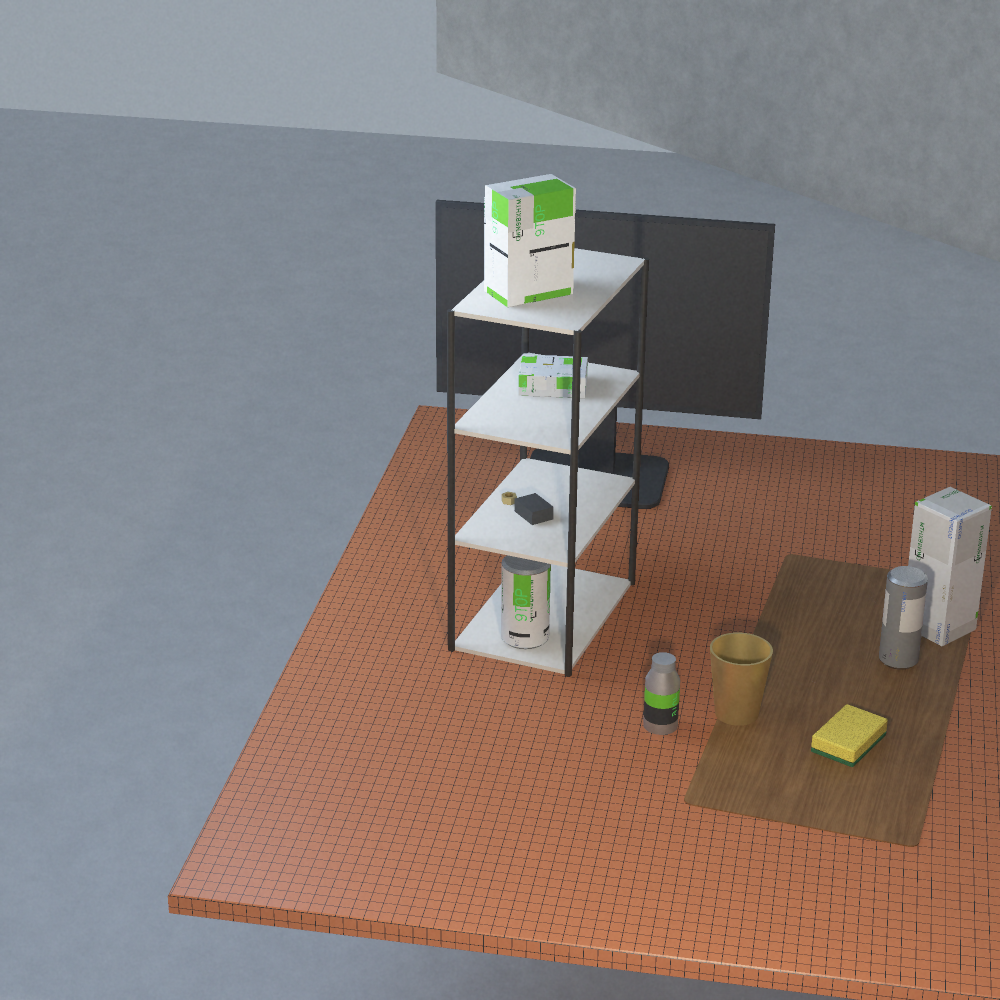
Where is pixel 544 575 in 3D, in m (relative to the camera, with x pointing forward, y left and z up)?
(2.892, -0.059, -0.101)

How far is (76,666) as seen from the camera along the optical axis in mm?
4393

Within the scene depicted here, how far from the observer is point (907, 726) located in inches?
109.70

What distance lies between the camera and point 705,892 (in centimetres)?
248.2

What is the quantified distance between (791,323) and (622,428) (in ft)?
8.337

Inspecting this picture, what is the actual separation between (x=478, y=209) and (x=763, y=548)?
65.7 cm

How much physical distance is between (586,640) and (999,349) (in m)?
3.207

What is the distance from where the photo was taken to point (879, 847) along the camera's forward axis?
2.561 m

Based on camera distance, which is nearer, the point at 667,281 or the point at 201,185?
the point at 667,281

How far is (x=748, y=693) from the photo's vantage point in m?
2.756

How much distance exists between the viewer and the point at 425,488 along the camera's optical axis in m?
3.369

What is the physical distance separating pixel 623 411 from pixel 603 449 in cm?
212.0

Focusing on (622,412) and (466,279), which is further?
(622,412)

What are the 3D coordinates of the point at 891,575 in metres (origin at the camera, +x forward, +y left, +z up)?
(2.863, -0.517, -0.100)

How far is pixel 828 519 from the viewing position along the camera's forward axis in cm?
329.1

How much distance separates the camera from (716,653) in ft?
9.152

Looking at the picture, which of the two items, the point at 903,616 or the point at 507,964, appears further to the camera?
the point at 507,964
